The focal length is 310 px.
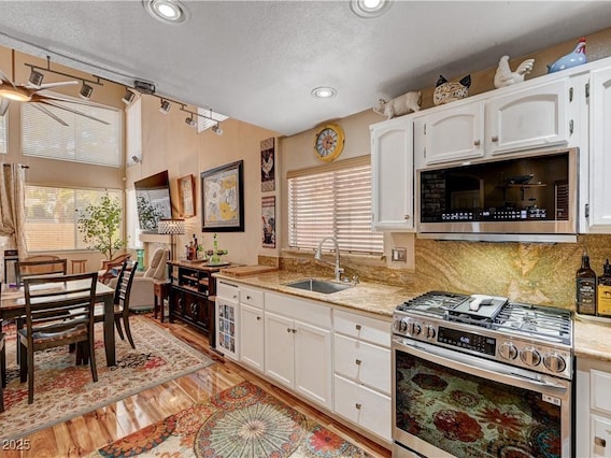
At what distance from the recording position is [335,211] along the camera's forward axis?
3.07 metres

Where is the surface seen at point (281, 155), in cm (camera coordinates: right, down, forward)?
(-28, -86, 360)

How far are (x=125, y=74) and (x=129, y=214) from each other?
21.7 ft

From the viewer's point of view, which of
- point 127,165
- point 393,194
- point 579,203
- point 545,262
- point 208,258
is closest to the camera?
point 579,203

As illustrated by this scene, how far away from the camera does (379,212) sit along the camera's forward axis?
2.34 meters

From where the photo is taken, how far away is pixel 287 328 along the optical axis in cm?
248

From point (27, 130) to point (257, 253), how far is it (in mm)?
6377

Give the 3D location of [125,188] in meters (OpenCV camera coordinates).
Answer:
(-4.55, -1.02, 7.95)

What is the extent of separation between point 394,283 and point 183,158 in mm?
4516

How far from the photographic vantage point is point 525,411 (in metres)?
1.39

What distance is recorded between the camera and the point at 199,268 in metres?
3.92

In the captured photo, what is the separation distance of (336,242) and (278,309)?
0.78 m

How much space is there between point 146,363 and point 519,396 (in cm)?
327

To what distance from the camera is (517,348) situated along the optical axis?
139 centimetres

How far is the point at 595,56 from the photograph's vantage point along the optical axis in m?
1.66

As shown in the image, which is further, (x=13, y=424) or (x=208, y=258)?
(x=208, y=258)

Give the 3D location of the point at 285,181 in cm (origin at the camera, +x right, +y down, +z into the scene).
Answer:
(-22, -55, 357)

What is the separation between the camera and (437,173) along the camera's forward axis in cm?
198

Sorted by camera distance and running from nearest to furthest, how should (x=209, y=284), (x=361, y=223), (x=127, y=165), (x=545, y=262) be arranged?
(x=545, y=262), (x=361, y=223), (x=209, y=284), (x=127, y=165)

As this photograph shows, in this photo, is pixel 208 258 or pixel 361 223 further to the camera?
pixel 208 258

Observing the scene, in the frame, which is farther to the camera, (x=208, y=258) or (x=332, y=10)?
(x=208, y=258)

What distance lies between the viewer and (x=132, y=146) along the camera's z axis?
7606 mm

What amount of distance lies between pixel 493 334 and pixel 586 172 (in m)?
0.92
